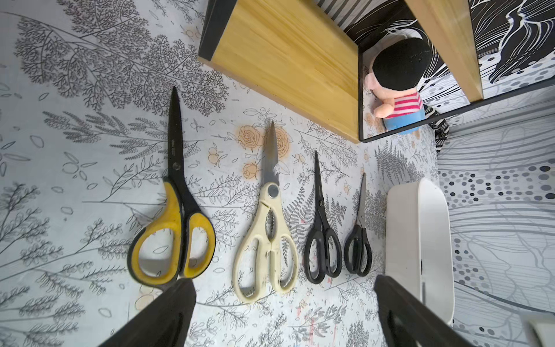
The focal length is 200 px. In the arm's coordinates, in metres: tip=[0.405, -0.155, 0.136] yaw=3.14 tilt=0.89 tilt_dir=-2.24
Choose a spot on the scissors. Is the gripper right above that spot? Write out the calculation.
Scissors: at (270, 195)
Where the gripper would land: (206, 251)
Gap right in the picture ≈ 0.070 m
Gap up in the picture ≈ 0.052 m
Picture right, in the arm's axes = (cos(yaw), sin(yaw)) = (cos(3.14), sin(3.14)) = (-1.000, 0.002)
Picture up, in the arm's axes = (-sin(yaw), cos(yaw)) = (-0.002, -1.000)
Move = gap right * picture right + gap up * picture up = 0.070 * (-1.000, 0.002) + 0.052 * (-0.002, -1.000) = (-0.070, -0.052) m
Goal = tip + move = (0.405, -0.155) + (-0.070, -0.052) = (0.335, -0.207) m
Distance to move = sqrt((-0.070)^2 + (-0.052)^2) = 0.087 m
Lined up (within 0.02 m)? 0.087 >= 0.02, so no
